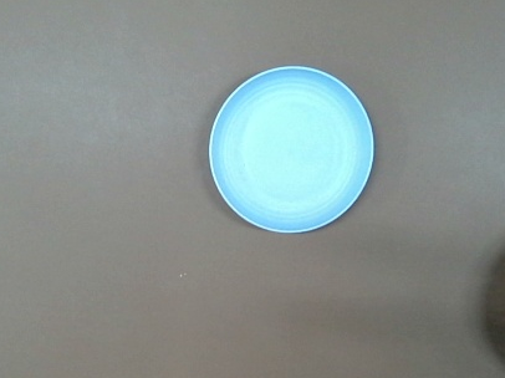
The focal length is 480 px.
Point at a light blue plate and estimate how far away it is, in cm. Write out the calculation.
Location: (292, 139)
Opposite edges: (291, 66), (291, 231)
Span in the image = 231 - 66 = 165 px
Real span ≈ 19.9 cm
Depth = focal length · real span / span in the image = 480 · 19.9 / 165 = 57.9 cm
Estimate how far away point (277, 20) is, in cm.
58.1
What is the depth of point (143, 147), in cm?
61.8
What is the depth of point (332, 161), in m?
0.600
